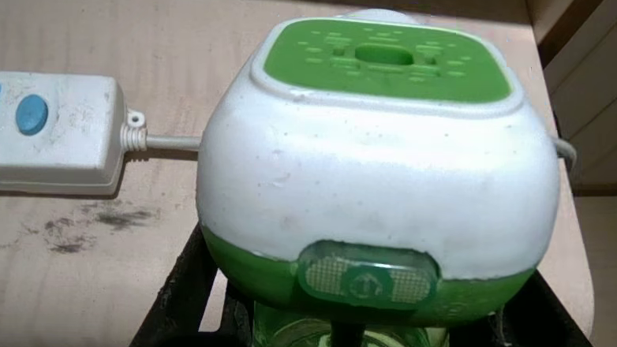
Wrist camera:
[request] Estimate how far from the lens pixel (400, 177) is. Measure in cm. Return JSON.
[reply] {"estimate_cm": 7.3}
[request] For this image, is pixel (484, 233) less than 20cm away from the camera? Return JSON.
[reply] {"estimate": true}
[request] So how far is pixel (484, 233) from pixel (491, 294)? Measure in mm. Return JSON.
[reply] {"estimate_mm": 11}
